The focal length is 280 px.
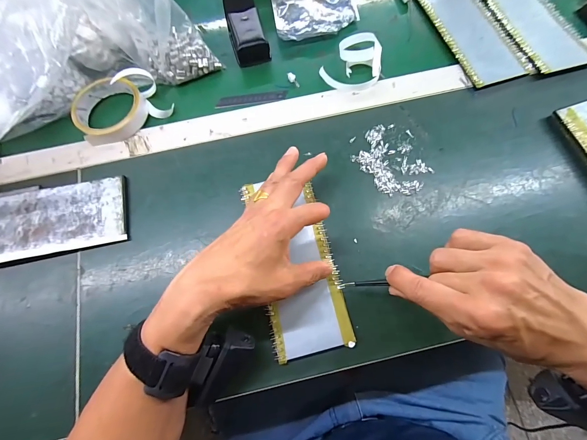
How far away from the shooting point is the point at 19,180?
0.37 meters

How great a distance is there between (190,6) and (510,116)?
511mm

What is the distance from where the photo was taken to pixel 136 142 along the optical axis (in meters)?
0.37

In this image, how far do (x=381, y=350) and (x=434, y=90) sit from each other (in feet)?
1.13

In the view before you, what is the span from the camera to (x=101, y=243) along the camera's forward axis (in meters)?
0.32

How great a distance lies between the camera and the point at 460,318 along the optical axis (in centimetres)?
19.6

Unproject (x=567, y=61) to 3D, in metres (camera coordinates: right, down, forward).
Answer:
(0.371, -0.214, 0.372)

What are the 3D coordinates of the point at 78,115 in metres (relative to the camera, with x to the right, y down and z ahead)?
(-0.286, -0.139, 0.367)

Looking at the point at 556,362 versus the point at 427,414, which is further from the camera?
the point at 427,414

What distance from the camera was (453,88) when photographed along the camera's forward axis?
1.245 ft

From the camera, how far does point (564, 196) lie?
328mm

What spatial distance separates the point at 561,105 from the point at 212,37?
494 millimetres

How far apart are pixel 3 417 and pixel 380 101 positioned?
555mm

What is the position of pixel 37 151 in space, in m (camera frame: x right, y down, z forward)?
(-0.338, -0.090, 0.364)

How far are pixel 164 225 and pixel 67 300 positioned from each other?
132mm

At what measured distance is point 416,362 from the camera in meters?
0.51

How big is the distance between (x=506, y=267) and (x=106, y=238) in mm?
393

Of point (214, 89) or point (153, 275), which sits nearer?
point (153, 275)

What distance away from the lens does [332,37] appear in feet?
1.36

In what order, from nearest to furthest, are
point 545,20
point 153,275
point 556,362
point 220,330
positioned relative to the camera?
point 556,362 → point 220,330 → point 153,275 → point 545,20

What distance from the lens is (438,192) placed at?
33.5 centimetres

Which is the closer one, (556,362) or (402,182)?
(556,362)

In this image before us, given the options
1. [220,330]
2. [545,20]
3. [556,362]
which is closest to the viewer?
[556,362]
